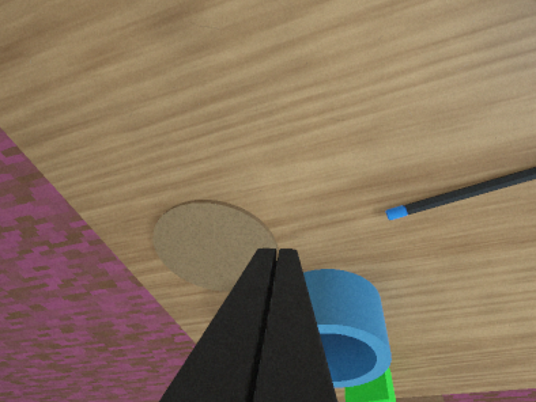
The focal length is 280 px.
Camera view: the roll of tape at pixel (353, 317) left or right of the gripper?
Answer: right
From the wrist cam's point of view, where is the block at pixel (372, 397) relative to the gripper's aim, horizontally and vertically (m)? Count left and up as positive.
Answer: (-0.071, -0.281)
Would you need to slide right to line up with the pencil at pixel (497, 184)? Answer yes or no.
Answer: yes
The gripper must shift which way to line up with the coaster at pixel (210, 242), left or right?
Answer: left
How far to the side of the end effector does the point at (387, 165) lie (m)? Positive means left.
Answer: -0.059
